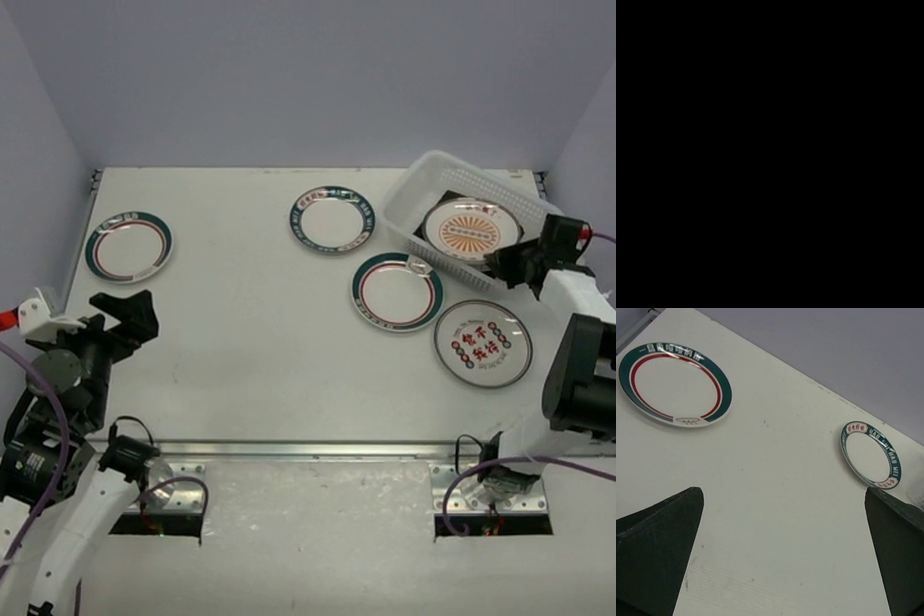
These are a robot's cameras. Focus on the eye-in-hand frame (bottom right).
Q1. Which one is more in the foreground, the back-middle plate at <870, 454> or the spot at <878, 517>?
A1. The spot at <878, 517> is nearer.

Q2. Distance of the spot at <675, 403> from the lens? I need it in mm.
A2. I'd estimate 505 millimetres.

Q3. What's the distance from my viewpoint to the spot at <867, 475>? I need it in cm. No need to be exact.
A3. About 63 centimetres.

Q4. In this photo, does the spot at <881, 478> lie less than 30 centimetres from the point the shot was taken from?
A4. No

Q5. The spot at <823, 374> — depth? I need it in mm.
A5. Looks like 721 millimetres.

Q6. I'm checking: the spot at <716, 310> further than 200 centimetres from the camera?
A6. No

